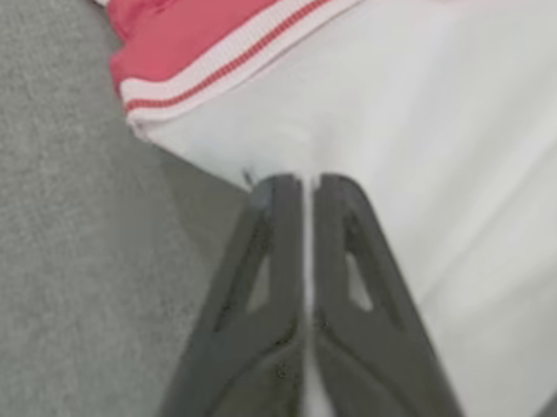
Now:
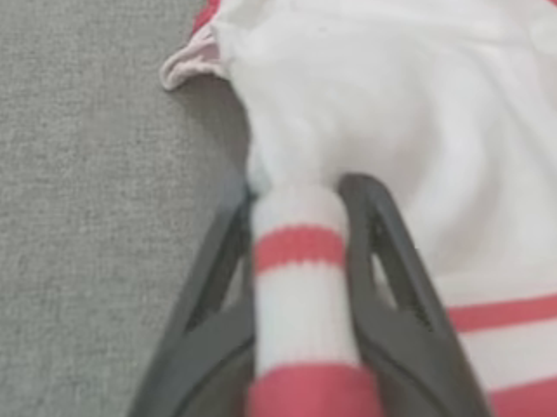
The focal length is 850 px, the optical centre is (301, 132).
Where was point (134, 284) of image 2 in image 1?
[77, 61]
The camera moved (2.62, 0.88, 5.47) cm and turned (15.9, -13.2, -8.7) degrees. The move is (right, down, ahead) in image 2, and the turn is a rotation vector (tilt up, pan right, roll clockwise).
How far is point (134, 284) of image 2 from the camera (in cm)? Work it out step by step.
Match in image 1: (77, 61)
Lens distortion: small
With the camera's turn undone = (77, 61) rotated by (-15.9, 13.2, 8.7) degrees = (272, 280)
Shift in x = 272 - 134 = 138 px
Pixels from centre = 272 - 301 = -29 px
Depth = (focal length * move right - pixels from centre * move ahead) / shift = (850 * 2.62 - (-29) * 5.47) / 138 = (2227 - (-158.63)) / 138 = 2385.63 / 138 = 17.3 cm
